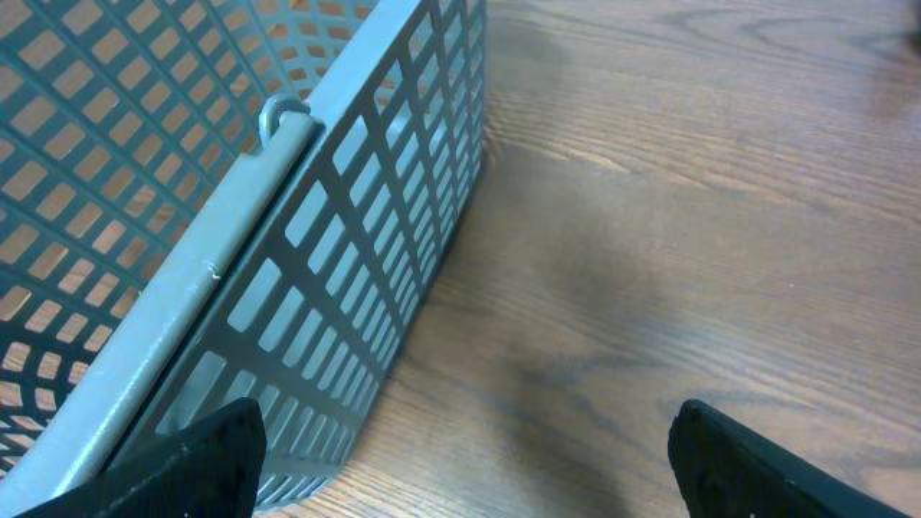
* **the basket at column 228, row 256 left or right of hand:** left
* **camera depth of the basket (centimeters):** 11.9
